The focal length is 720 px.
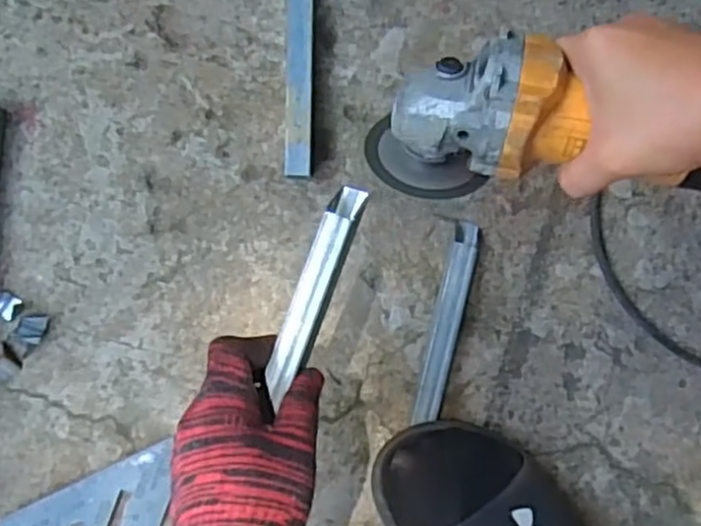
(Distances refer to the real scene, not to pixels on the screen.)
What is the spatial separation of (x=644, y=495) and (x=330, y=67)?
0.42m

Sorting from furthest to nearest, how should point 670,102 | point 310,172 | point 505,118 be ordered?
point 310,172 > point 505,118 > point 670,102

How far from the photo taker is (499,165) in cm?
42.0

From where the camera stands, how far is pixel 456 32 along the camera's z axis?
57.6 centimetres

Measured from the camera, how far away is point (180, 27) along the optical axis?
0.57m

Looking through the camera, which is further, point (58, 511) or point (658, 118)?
point (58, 511)

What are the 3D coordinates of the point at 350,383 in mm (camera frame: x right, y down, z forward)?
(0, 95, 575)

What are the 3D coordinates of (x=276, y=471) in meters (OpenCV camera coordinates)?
(-0.041, 0.113, 0.399)

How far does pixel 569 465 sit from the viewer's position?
57.8cm

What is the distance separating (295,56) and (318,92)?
0.118 ft

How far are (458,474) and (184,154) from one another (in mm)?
320

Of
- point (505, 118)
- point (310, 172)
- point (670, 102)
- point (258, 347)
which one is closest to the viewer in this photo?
point (670, 102)

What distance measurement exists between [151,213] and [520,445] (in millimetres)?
346

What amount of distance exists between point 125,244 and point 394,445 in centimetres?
26.0

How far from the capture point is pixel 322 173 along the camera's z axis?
576 mm

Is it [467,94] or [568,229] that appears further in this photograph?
[568,229]

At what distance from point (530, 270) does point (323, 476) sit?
0.23 metres

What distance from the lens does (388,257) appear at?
1.897 feet

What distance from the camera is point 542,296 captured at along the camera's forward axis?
0.58 meters

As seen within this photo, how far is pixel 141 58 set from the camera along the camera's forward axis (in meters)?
0.57

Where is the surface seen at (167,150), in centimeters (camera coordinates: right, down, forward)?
(-14.6, -9.0, 57.2)

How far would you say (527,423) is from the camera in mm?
578

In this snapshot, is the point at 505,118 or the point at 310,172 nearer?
the point at 505,118
